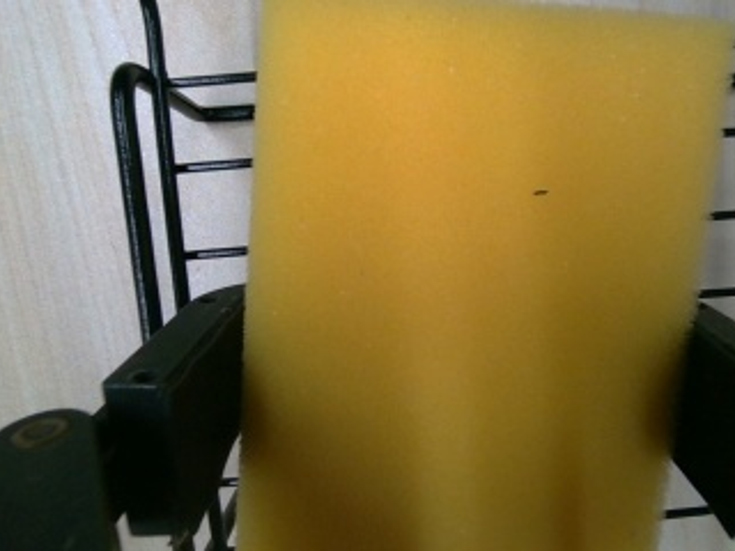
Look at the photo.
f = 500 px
How far does the camera sit from the sponge at (x=481, y=265)? Tell me briefly.
Answer:
Depth: 6.2 cm.
Distance between the sponge at (x=481, y=265) and pixel (x=318, y=297) please
Tell me briefly.
Answer:
It comes to 2.1 cm.
depth of pixel (x=729, y=499)
Tell me briefly.
Answer:
Depth: 6.4 cm.
